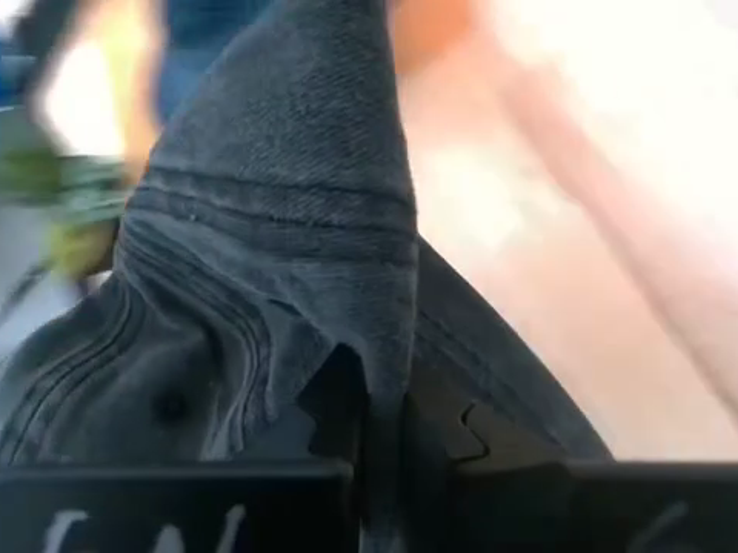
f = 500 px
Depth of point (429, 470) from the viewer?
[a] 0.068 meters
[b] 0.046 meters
a
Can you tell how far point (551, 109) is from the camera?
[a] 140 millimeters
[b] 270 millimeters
b
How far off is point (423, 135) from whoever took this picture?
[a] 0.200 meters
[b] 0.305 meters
b
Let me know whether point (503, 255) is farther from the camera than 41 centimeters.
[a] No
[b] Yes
a
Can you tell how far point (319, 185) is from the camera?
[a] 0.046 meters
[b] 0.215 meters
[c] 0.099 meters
c
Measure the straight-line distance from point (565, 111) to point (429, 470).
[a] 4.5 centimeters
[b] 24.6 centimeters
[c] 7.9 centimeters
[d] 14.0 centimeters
b
